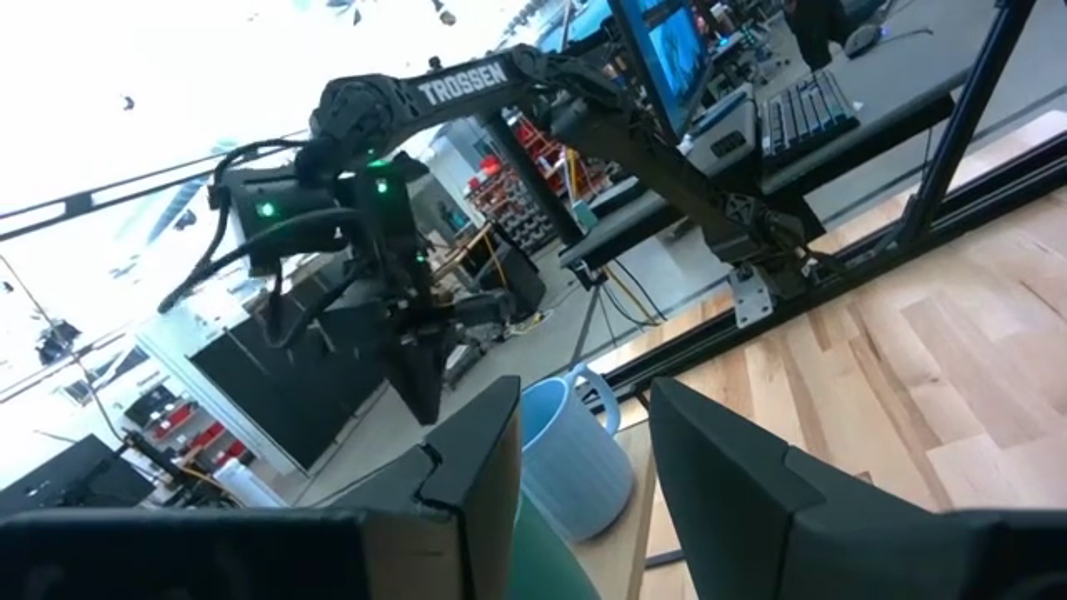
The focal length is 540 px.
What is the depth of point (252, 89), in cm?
352.6
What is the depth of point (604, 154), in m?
0.582
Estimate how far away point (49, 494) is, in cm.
237.8
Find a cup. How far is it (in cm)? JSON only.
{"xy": [546, 574], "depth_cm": 26.4}
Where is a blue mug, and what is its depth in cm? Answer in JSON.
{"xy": [576, 464], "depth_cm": 35.5}
